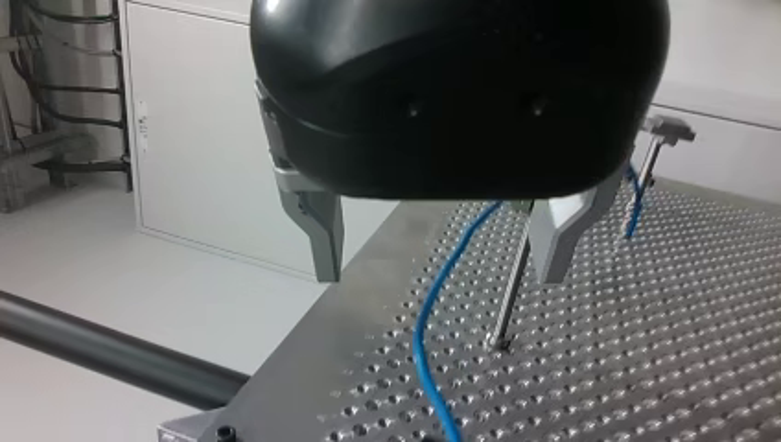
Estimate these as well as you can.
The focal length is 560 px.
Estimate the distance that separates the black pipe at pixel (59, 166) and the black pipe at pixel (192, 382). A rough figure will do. about 74 in
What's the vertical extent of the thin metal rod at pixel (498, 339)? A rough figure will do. about 3 in
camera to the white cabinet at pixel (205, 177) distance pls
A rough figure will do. about 64 in
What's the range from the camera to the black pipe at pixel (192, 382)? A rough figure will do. about 14 in
